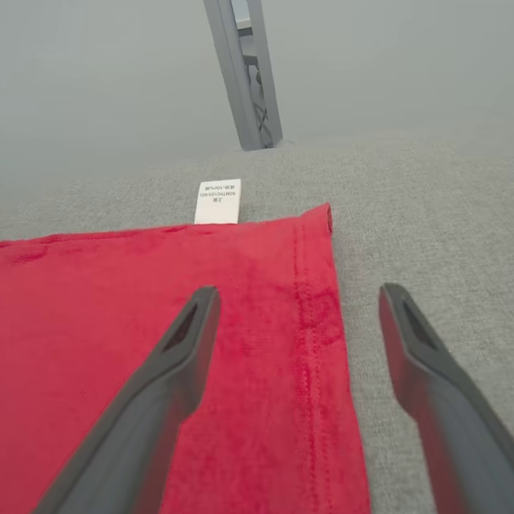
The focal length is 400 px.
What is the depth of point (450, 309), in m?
0.17
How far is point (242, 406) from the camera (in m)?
0.15
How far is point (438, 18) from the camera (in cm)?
54.7
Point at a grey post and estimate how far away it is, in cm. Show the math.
Location: (233, 48)
Opposite edges: (214, 46), (266, 38)
Size in pixels = sqrt((266 - 214)**2 + (46 - 38)**2) = 53 px
Physical size ~ 7.5 cm
Depth = focal length * physical size / size in pixels = 400 * 7.5 / 53 = 56.6 cm
